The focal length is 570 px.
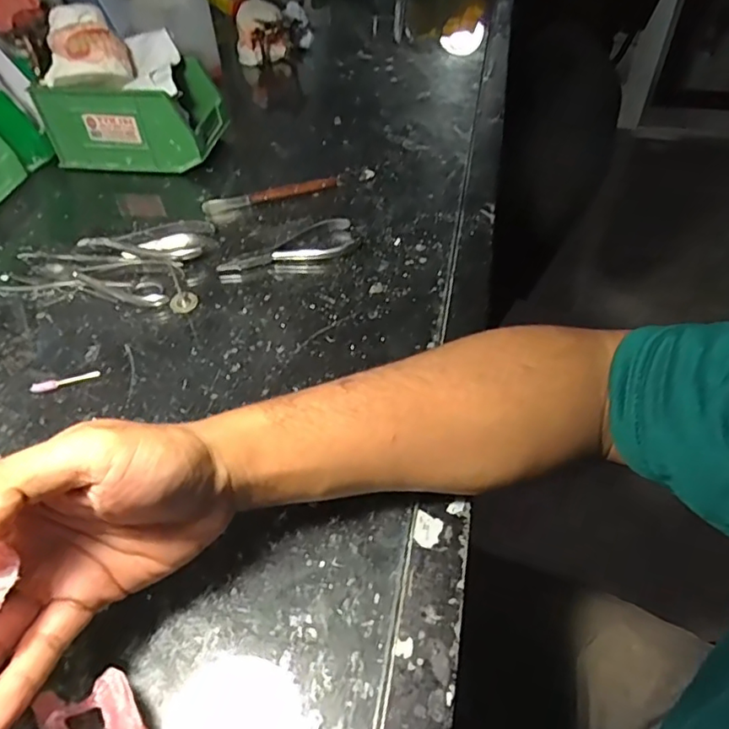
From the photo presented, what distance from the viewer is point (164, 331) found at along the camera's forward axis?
0.45 metres

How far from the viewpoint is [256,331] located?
1.478ft

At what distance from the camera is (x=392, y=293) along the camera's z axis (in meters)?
0.47

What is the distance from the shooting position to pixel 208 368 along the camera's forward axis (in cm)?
42.6

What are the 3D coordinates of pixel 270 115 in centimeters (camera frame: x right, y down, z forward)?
(-14.4, -38.1, 87.7)

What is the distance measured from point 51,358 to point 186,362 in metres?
0.10

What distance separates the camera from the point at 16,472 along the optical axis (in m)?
0.22

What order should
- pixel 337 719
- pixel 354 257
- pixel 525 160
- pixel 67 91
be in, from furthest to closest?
1. pixel 525 160
2. pixel 67 91
3. pixel 354 257
4. pixel 337 719

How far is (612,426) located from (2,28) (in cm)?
78.5

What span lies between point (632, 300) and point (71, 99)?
4.991ft

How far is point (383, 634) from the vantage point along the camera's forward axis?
29.3 cm

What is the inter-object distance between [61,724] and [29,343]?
28.9 centimetres

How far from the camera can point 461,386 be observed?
0.31 metres

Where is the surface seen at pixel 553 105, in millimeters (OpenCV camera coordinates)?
(352, -482, 1067)

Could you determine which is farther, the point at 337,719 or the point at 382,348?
the point at 382,348

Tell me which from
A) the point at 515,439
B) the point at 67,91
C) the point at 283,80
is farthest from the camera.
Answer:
the point at 283,80

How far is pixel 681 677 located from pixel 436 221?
430 mm

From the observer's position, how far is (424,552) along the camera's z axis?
12.73 inches

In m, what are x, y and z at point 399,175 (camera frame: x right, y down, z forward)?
(0.037, -0.198, 0.603)

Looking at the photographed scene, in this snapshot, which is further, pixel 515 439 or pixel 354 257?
pixel 354 257

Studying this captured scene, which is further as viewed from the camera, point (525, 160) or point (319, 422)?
point (525, 160)

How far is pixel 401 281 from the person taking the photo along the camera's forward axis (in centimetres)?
48.3

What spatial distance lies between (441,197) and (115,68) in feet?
1.15
